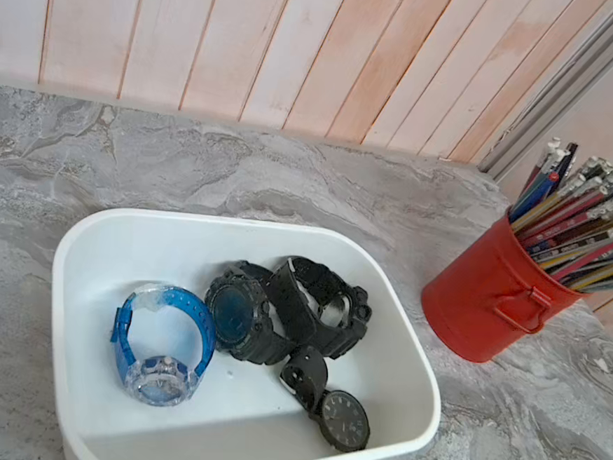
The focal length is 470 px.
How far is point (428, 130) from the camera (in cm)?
66.7
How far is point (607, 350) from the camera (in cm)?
57.2
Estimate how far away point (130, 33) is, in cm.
44.3
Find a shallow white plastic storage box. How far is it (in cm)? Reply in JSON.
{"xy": [148, 456], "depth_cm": 27.1}
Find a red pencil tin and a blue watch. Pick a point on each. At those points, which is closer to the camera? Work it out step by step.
Red pencil tin: pixel (489, 301), depth ≈ 40.7 cm
Blue watch: pixel (157, 379), depth ≈ 27.1 cm
Depths: 27.1 < 40.7
Closer: blue watch
